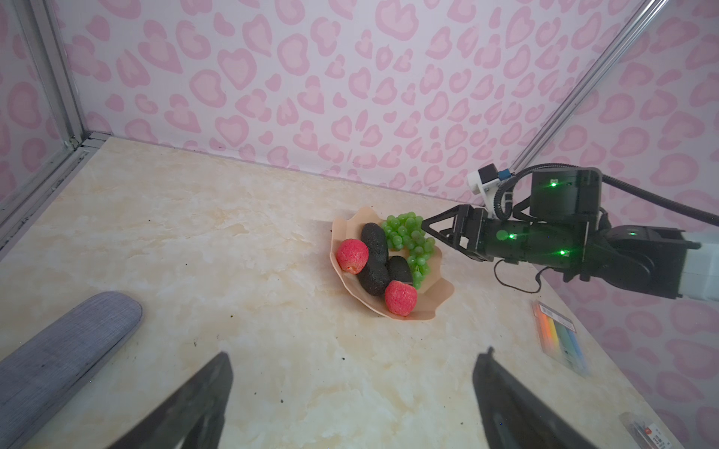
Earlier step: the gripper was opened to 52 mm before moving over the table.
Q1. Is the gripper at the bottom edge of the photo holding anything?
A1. No, its two dark fingers are apart with nothing between them.

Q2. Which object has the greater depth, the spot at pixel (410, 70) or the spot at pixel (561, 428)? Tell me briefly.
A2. The spot at pixel (410, 70), it's more distant.

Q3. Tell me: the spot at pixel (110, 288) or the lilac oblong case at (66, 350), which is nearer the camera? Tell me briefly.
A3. the lilac oblong case at (66, 350)

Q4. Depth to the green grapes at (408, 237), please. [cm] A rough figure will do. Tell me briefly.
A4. Looks like 53 centimetres.

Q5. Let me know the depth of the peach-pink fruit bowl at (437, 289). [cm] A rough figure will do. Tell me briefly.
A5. Maybe 48 centimetres.

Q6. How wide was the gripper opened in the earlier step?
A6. 52 mm

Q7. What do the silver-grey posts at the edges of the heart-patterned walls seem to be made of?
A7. They seem to be made of metal, probably aluminium.

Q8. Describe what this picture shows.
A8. A robot's view of a pale tabletop with various objects on it, another black robot arm reaching in from the right, and heart-patterned walls behind.

